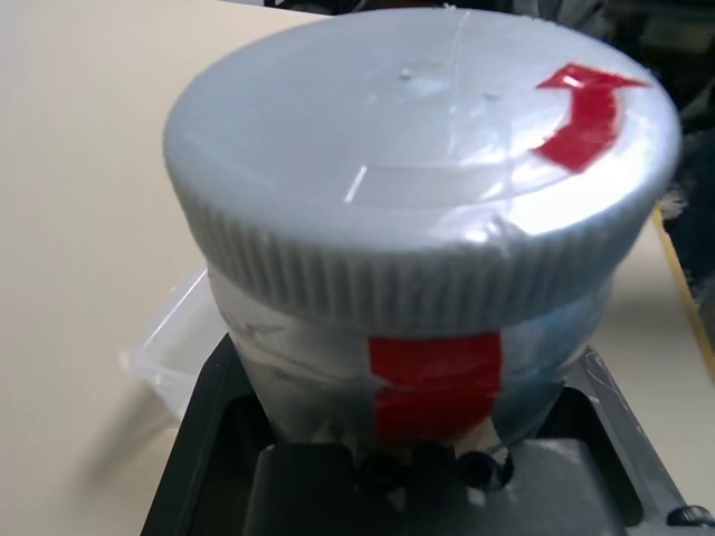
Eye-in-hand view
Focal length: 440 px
Tell me the distance between the camera and pixel (x=540, y=88).
Options: 9.1cm | 5.9cm
5.9cm
Tell me the distance between the camera and the red arrow located at (x=590, y=120).
Options: 5.4cm | 16.2cm | 9.4cm | 28.1cm
5.4cm
Tell me the distance between the camera and pixel (x=508, y=394).
Options: 3.3cm | 6.1cm
6.1cm
Tell me the distance between the camera and pixel (x=478, y=469).
Options: 13.2cm | 6.0cm
6.0cm
